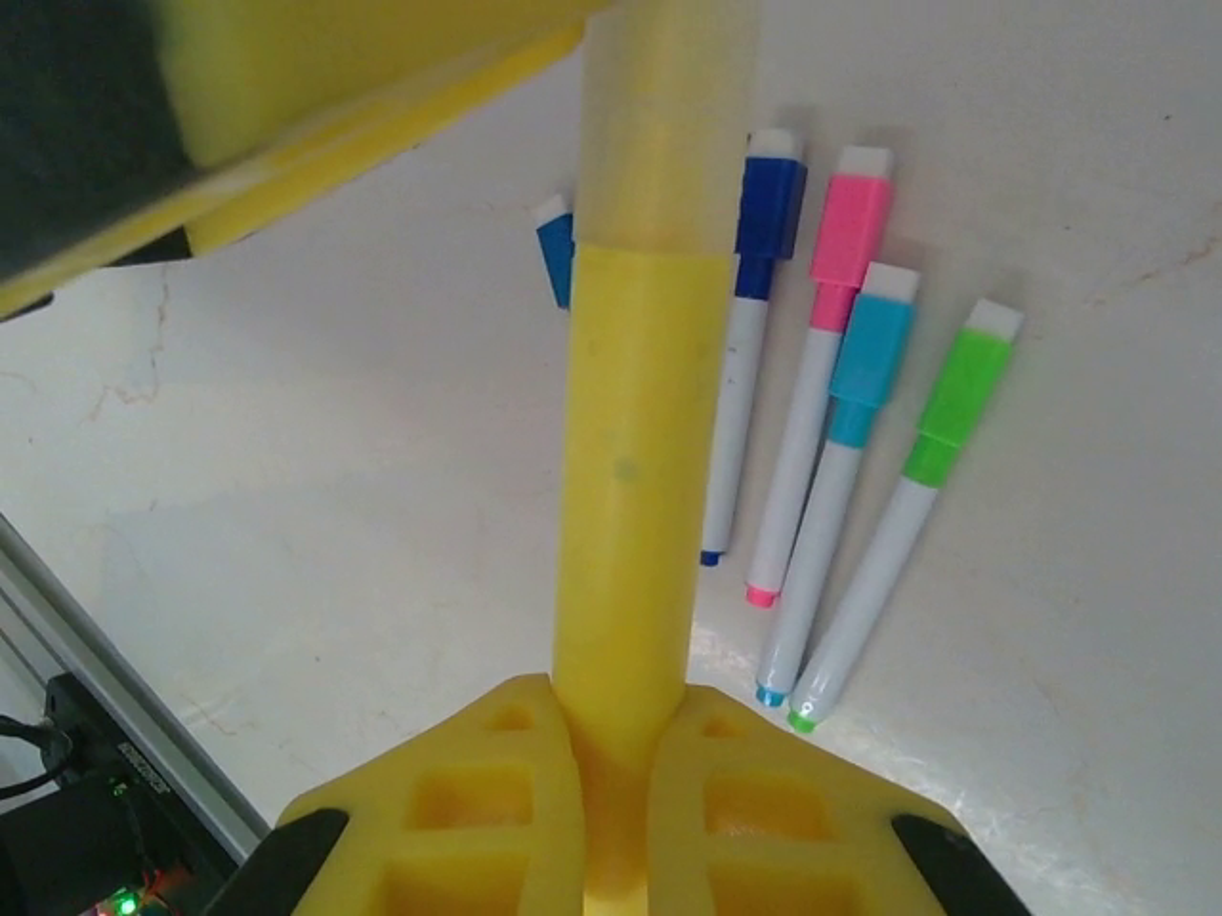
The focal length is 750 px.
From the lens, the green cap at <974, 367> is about 6.2 in away.
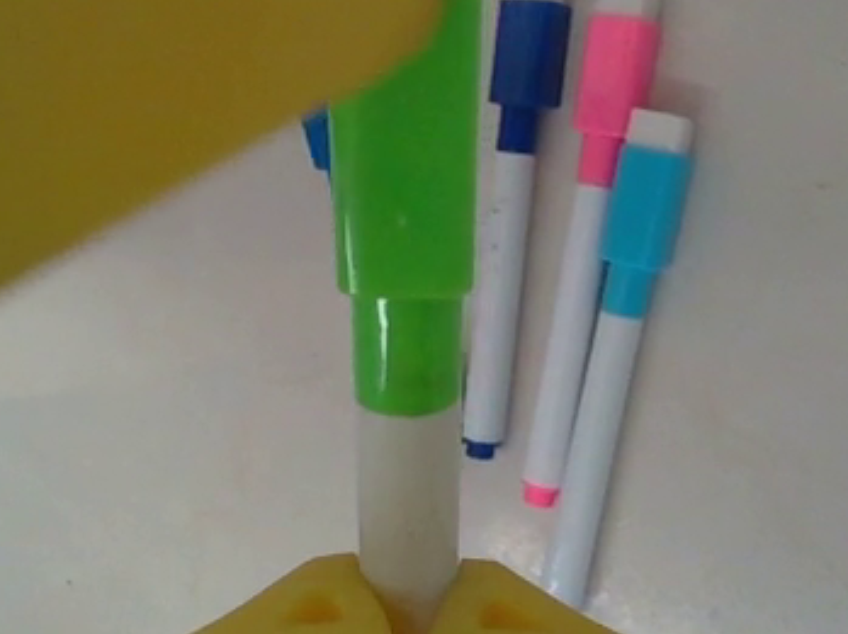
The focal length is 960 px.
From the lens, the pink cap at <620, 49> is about 7.6 in away.
